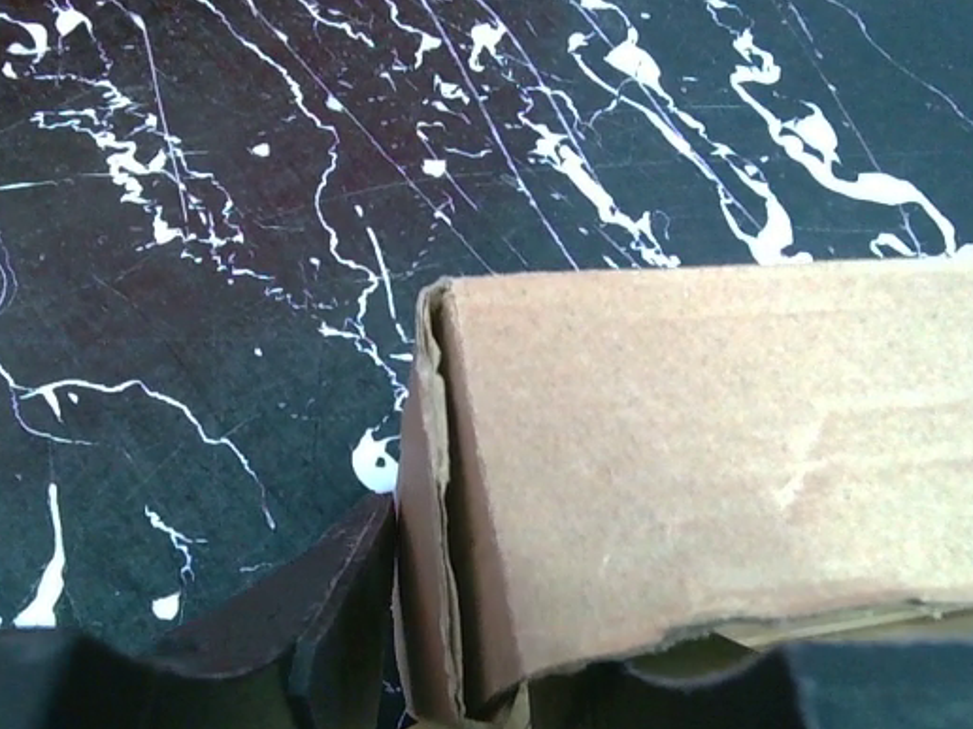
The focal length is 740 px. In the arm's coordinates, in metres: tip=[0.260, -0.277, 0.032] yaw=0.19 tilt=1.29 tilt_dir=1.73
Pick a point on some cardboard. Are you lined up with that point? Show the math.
Cardboard: at (653, 460)
Going straight down, the gripper lands at: (451, 516)
Offset right in the image ≈ 0.016 m
Offset up in the image ≈ -0.014 m, ignoring height (the point only appears above the landing spot because of the viewpoint)
Image right, in the arm's axes = (cos(yaw), sin(yaw)) = (cos(0.19), sin(0.19)) = (0.982, 0.189)
Image up, in the arm's axes = (-sin(yaw), cos(yaw)) = (-0.189, 0.982)
Move = offset right × image right + offset up × image up = 0.016 × (0.982, 0.189) + (-0.014) × (-0.189, 0.982) = (0.018, -0.011) m
Goal = tip + move = (0.260, -0.277) + (0.018, -0.011) = (0.278, -0.288) m
Distance to move = √(0.018² + (-0.011)²) = 0.021 m
Lined up (within 0.02 m)? 0.021 ≥ 0.02, so no
